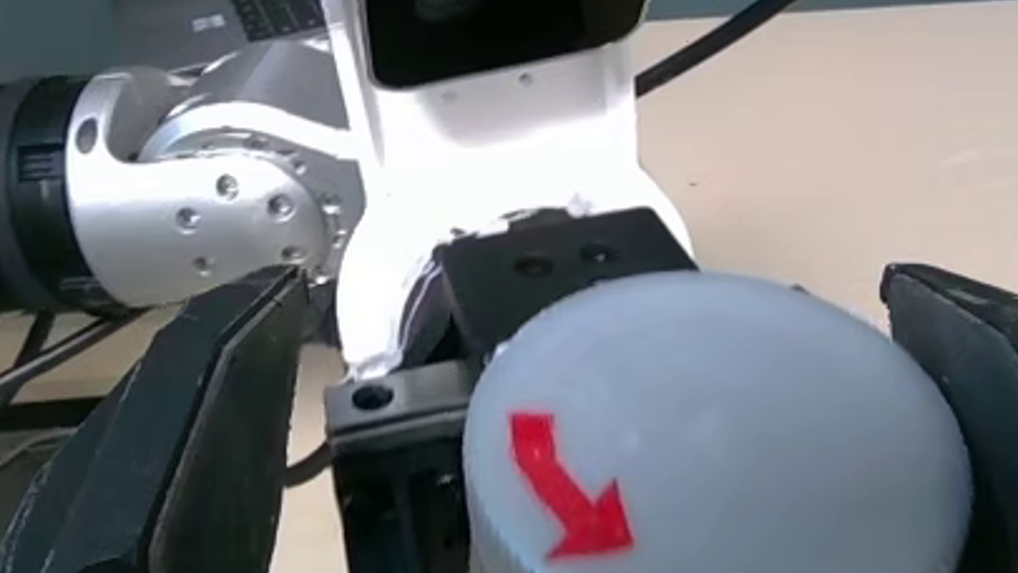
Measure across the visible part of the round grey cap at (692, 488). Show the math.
True size ~ 4.7 cm
Edge pixels: (469, 491), (969, 485)
Size in the image = sqrt((969 - 469)**2 + (491 - 485)**2) = 500 px
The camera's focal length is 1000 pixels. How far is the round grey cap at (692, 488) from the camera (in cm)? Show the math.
Depth = focal length * true size / size in the image = 1000 * 4.7 / 500 = 9.4 cm
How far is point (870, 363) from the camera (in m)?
0.103
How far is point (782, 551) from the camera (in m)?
0.088
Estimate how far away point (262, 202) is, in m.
0.236
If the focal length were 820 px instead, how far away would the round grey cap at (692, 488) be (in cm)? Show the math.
Depth = focal length * true size / size in the image = 820 * 4.7 / 500 = 7.7 cm
